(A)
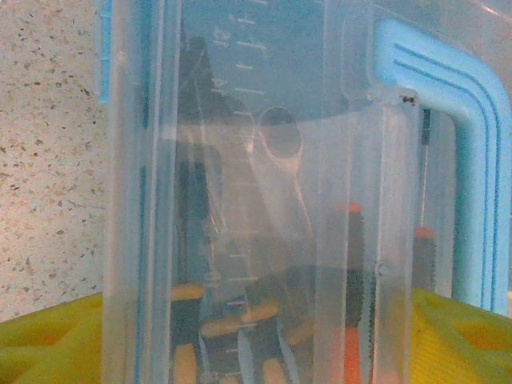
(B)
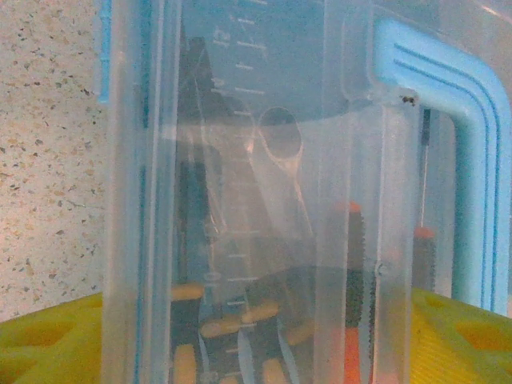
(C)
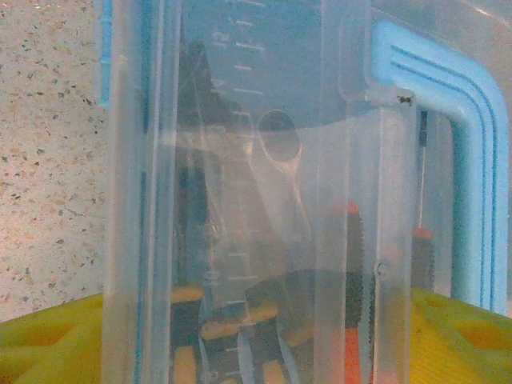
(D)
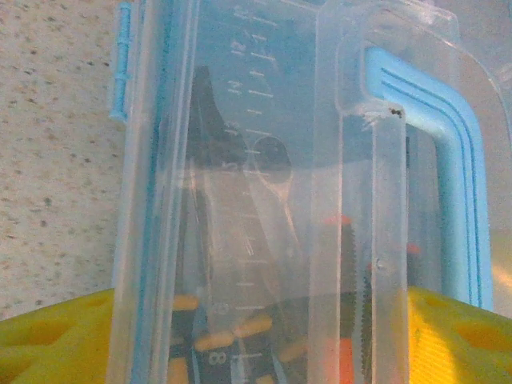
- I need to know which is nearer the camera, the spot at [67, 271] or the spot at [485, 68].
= spot at [67, 271]
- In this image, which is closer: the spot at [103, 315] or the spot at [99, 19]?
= spot at [103, 315]
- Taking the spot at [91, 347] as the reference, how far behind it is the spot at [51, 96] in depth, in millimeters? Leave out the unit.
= 97
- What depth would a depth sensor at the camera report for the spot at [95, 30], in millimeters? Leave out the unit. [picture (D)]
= 181
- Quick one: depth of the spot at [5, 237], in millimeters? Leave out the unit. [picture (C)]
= 155
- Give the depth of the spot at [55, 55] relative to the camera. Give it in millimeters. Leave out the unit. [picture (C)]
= 161
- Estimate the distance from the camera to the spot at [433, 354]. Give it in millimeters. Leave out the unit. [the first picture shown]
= 69
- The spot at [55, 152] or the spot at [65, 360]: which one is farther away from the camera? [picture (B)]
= spot at [55, 152]
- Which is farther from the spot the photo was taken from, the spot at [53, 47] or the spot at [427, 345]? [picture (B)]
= spot at [53, 47]
